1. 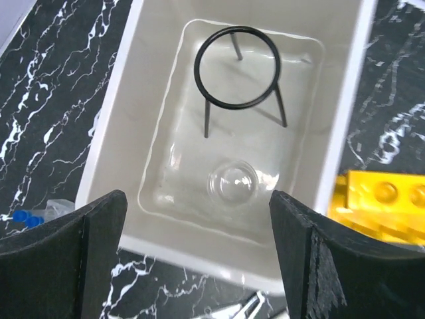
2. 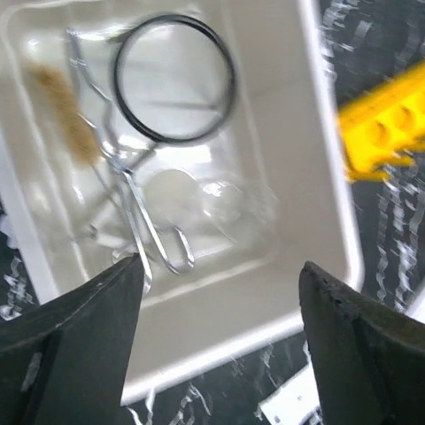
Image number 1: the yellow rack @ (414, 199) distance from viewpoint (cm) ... 27.1
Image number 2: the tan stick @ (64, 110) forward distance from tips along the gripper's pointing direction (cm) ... 19.1
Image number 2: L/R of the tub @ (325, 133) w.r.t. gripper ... right
